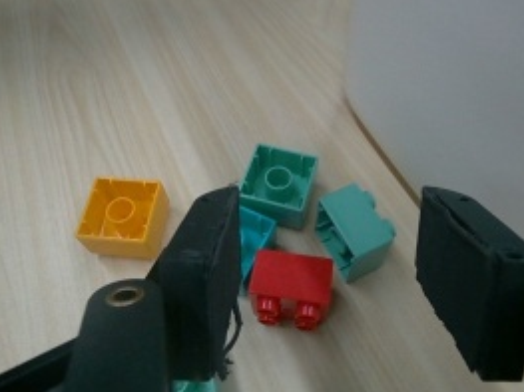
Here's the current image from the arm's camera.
What gripper opening do I need for the red block located at x=292, y=285? Report lengths in cm. Roughly is fine.

3 cm

